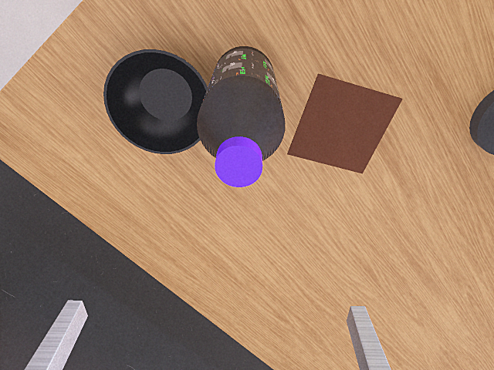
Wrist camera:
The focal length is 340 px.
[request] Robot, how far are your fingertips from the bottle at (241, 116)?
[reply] 14.1 cm.
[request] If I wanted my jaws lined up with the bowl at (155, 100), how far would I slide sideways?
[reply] 10.0 cm to the left.
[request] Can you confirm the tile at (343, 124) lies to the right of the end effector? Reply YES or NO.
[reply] YES.
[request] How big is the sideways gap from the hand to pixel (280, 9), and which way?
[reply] 4.3 cm to the right.
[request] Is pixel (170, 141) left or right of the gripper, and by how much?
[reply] 8.4 cm to the left.
